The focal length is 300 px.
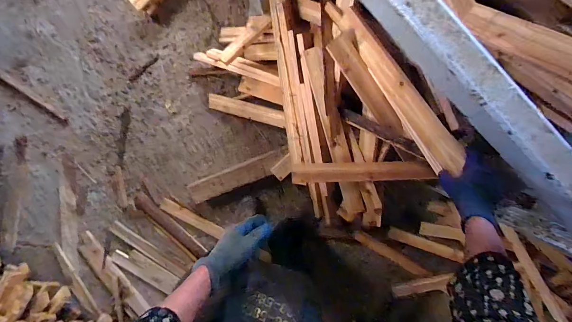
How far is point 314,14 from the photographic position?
2.621 feet

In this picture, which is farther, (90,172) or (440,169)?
(90,172)

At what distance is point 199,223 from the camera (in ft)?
3.72

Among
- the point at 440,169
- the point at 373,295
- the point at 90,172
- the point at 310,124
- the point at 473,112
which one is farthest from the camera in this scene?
the point at 90,172

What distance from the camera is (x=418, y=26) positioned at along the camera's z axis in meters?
0.32

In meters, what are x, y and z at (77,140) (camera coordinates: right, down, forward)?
(-0.796, -0.077, 1.152)

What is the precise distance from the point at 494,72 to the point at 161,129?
1061 millimetres

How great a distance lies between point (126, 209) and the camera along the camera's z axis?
117.0cm

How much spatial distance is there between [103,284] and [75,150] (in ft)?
1.72

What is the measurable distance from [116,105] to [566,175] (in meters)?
1.25

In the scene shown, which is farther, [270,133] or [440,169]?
[270,133]

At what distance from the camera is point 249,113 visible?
1034 millimetres

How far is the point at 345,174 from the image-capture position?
0.86m

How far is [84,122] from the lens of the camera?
114.2cm

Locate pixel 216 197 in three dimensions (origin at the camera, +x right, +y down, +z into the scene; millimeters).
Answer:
(-257, 133, 1106)

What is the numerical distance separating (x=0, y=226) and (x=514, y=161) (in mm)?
1603

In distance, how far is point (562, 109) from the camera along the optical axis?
0.62 metres

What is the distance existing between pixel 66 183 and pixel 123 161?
0.24 metres

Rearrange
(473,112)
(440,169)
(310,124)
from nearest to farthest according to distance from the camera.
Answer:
(473,112)
(440,169)
(310,124)

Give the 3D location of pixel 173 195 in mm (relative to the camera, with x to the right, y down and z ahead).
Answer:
(-429, 131, 1148)

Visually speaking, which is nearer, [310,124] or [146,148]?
[310,124]

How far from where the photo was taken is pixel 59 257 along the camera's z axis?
1.15 meters

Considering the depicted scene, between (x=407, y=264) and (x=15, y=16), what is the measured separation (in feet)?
5.40
